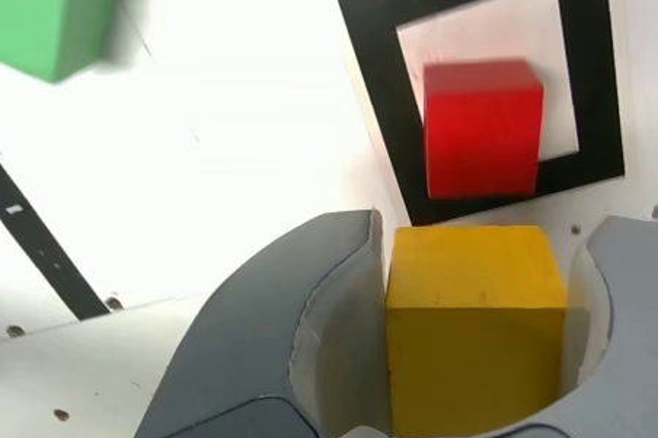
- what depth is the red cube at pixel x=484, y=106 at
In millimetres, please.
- I'd say 196 millimetres.
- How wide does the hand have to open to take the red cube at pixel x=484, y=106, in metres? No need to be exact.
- 0.04 metres or so.
